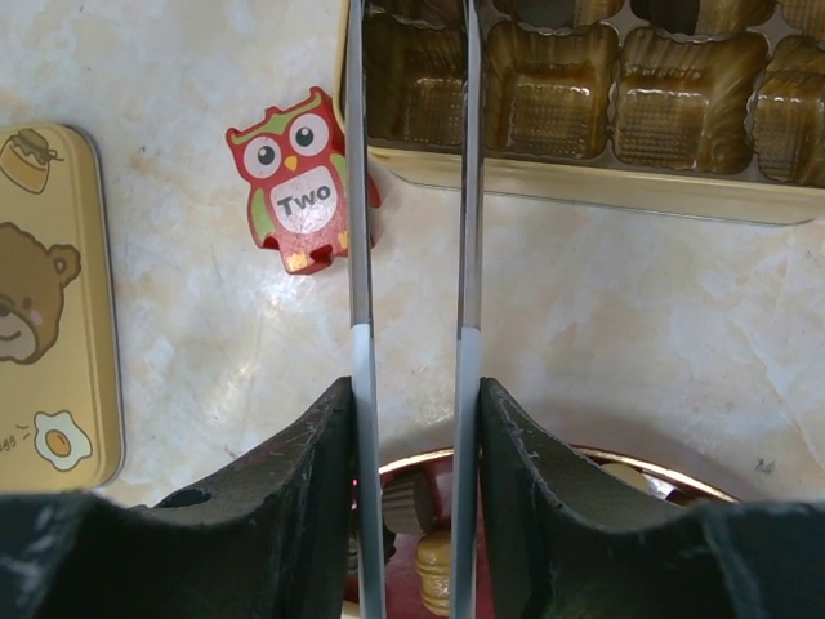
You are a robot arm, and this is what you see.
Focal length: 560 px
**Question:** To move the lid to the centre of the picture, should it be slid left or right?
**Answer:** right

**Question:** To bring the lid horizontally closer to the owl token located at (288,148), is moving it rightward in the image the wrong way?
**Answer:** no

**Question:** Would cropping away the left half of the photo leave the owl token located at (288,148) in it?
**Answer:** no

